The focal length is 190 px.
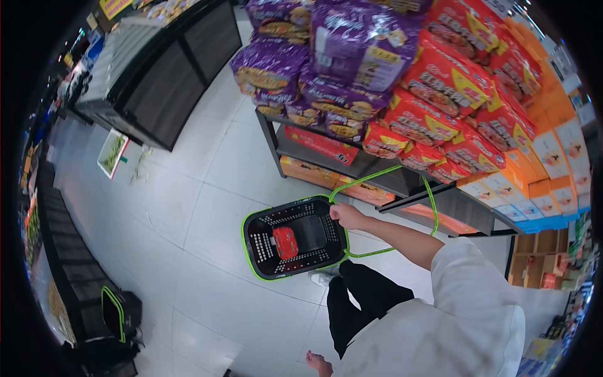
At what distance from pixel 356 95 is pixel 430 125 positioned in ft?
0.65

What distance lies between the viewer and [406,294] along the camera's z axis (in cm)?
52.3

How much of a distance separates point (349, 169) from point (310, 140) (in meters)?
0.24

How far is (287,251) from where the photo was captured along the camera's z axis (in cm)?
120.1

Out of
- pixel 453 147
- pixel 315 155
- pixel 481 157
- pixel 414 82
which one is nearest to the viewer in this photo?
pixel 414 82

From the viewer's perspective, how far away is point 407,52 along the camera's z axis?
216 millimetres

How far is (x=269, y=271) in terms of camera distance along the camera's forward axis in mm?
1016

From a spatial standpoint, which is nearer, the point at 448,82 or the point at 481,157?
the point at 448,82

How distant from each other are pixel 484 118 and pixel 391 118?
25.3cm

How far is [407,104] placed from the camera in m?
0.35

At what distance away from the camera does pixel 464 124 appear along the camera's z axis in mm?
345

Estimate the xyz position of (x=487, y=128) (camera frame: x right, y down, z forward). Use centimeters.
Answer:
(43.6, -18.2, 30.5)

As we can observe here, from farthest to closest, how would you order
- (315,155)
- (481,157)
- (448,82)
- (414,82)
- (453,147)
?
(315,155)
(453,147)
(481,157)
(414,82)
(448,82)

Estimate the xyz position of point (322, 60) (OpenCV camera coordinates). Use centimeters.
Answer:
(1.7, -25.7, 28.1)

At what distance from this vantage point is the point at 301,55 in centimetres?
36.3

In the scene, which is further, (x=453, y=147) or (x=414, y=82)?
(x=453, y=147)

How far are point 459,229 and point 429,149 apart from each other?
134.0cm

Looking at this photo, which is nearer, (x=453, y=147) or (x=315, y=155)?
(x=453, y=147)

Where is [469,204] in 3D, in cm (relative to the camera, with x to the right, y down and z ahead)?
(91.3, 1.6, 85.2)

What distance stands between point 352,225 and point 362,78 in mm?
391

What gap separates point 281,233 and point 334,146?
2.149 ft

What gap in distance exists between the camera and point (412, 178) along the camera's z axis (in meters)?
0.95

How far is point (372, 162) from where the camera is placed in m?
0.96
